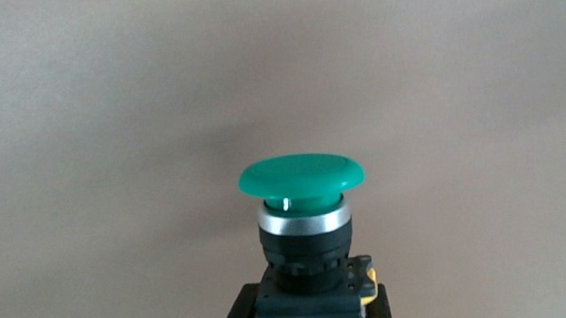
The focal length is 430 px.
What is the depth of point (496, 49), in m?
0.273
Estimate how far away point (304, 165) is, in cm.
14.0
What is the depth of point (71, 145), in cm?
29.1
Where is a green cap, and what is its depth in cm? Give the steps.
Position in the image: (308, 183)
Opposite edges: (238, 183), (360, 183)
Size in the image = 360 − 238 = 122 px
Real size ≈ 3.7 cm
Depth = focal length × real size ÷ size in the image = 430 × 3.7 ÷ 122 = 13.0 cm
